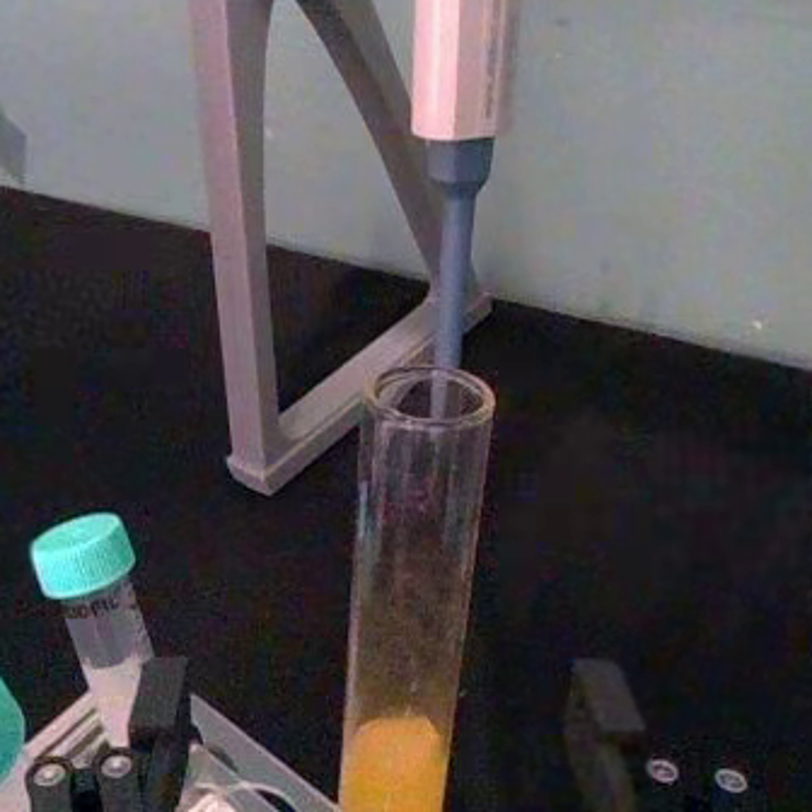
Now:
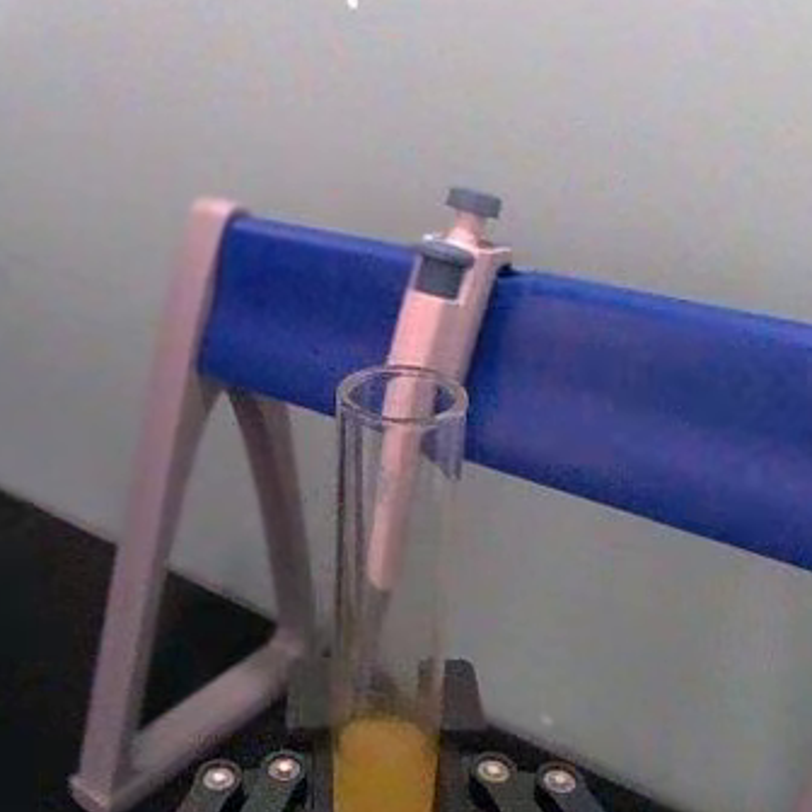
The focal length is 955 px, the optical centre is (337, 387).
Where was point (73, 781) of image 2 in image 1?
[229, 461]
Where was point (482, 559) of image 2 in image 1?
[647, 147]
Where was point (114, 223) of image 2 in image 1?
out of view
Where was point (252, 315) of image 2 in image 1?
out of view
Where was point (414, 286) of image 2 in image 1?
out of view
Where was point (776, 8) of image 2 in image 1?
out of view
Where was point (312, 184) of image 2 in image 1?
out of view
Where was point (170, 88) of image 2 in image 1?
out of view
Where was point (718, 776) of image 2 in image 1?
out of view
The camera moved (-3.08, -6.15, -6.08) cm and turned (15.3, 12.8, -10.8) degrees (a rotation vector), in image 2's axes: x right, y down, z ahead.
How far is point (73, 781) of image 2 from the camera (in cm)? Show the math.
Same point in image 1: (229, 461)
Lens distortion: small
With the camera's turn undone = (229, 461) rotated by (-15.3, -12.8, 10.8) degrees = (-49, 694)
Parallax in x = -49 − 73 = -122 px
Pixels from centre = -49 − 337 = -386 px
Depth = (focal length × move right − pixels from centre × move ahead) / parallax = (955 × (-3.08) − (-386) × (-6.08)) / (-122) = (-2941.4 − 2346.88) / (-122) = -5288.28 / (-122) = 43.3 cm
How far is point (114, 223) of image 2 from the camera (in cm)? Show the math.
Same point in image 1: out of view, so can't triangulate
Estimated depth ≈ 59.7 cm
